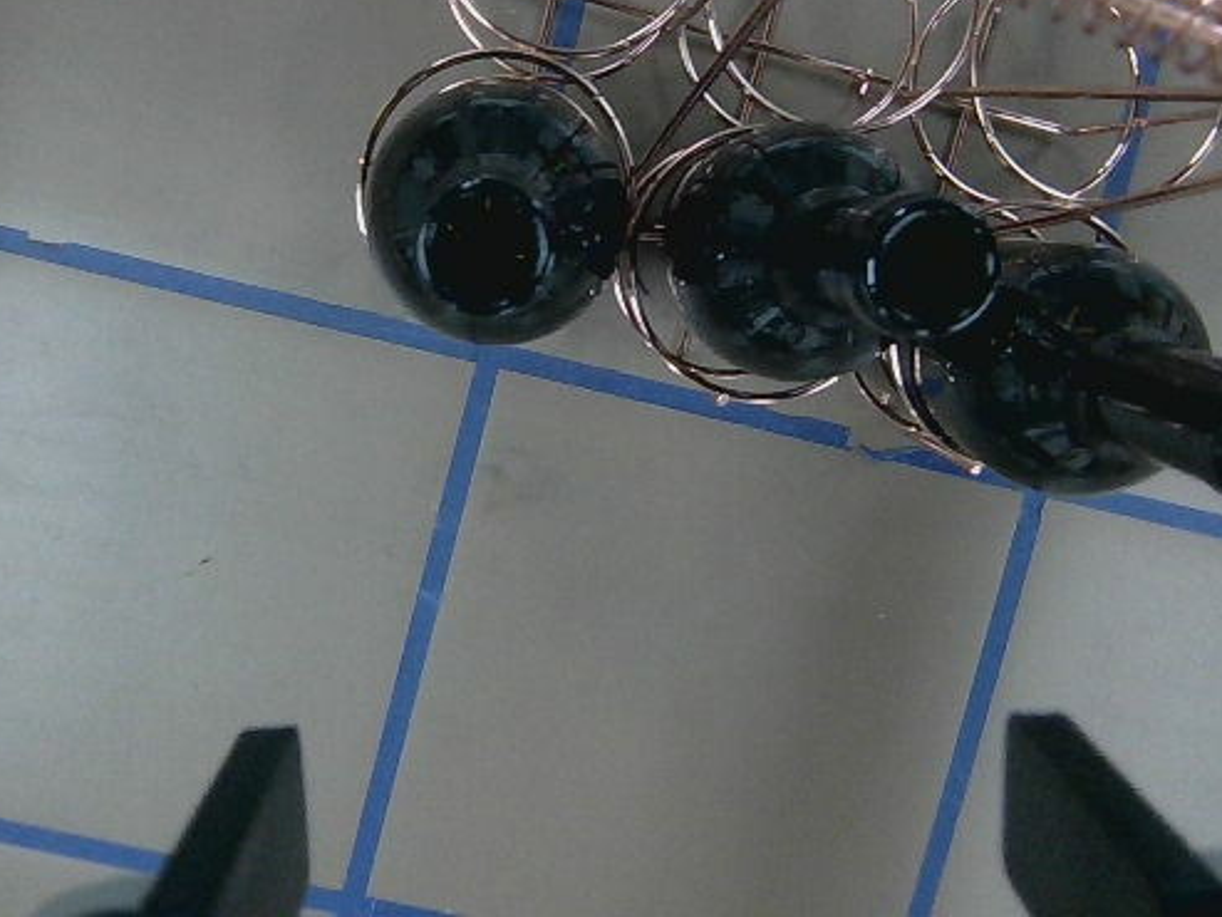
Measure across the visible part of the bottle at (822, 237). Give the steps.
True size ≈ 6.7 cm
Endpoints: (781, 129), (869, 358)
Size in the image = √((869 - 781)² + (358 - 129)²) = 245 px
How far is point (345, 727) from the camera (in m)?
0.479
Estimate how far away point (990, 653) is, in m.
0.490
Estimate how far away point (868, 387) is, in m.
0.438
